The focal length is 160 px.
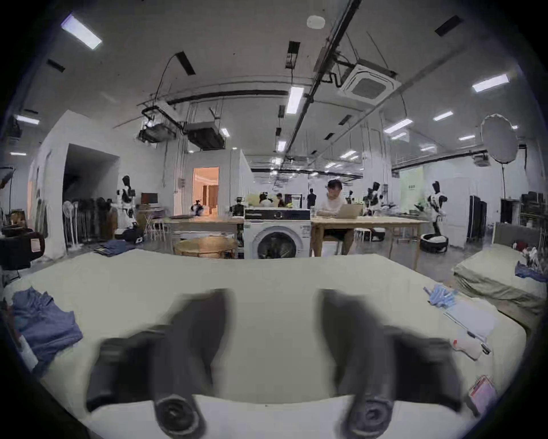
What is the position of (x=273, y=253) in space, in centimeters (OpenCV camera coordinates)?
(-0.1, 30.2, 143.5)

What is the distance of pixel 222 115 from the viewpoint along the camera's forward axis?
620.8 cm

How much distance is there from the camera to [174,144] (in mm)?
5056

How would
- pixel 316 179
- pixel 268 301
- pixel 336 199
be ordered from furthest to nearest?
pixel 316 179 > pixel 336 199 > pixel 268 301

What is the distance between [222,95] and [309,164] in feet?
20.31

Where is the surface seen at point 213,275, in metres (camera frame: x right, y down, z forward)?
(-0.272, 0.248, 0.670)

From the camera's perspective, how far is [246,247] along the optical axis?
4.573 feet

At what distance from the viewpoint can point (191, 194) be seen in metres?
5.94

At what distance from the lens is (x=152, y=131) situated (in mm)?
3914

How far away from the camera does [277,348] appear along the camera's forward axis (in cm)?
28.5

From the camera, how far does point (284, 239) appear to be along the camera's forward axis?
142.6 cm

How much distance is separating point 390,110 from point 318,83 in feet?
15.51

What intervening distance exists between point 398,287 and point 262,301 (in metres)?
0.54

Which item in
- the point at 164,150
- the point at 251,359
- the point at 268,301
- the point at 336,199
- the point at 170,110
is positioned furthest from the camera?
the point at 164,150

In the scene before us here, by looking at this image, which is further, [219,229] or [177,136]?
[177,136]

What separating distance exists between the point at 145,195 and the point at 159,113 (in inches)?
111.66

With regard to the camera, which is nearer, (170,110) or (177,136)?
(170,110)

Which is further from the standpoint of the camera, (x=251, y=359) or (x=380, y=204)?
(x=380, y=204)

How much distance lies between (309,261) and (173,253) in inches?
60.29

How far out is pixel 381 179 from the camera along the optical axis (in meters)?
5.52

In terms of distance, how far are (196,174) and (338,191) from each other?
235.90 inches

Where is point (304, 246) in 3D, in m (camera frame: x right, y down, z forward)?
(0.276, 0.238, 1.428)

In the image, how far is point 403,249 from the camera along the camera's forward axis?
2830 millimetres
